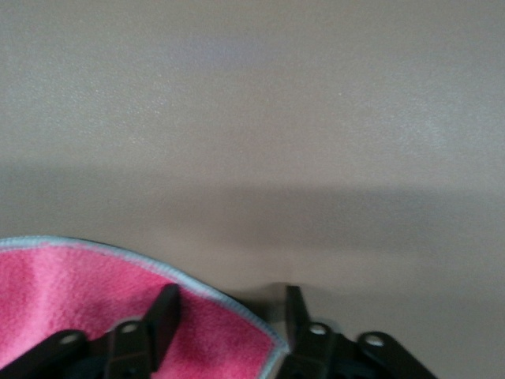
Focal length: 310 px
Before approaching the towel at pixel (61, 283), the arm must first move 8.1 centimeters left and 1.8 centimeters up.
